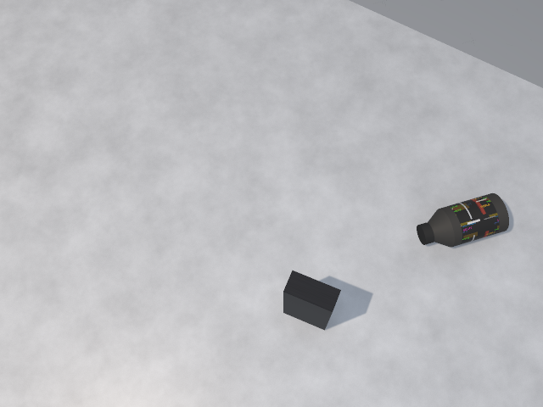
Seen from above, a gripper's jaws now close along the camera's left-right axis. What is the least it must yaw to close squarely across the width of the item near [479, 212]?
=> 77°
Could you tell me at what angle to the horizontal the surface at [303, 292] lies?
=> 0°
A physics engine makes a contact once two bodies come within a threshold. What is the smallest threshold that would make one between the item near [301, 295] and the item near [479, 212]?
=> 0.160 metres
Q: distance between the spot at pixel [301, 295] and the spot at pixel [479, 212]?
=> 0.296 metres
